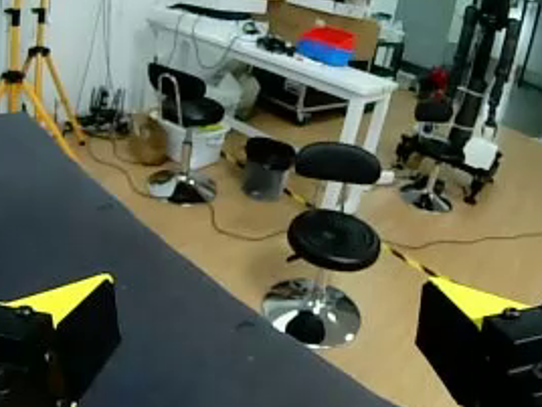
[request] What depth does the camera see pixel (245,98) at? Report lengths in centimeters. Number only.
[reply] 299.7
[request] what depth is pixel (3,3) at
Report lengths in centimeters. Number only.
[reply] 151.4
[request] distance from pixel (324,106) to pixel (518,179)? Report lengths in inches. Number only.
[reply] 67.7
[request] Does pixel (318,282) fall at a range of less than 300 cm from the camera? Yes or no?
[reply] Yes.
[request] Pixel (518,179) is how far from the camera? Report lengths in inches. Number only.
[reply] 119.7
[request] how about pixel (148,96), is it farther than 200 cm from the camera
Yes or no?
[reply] Yes.
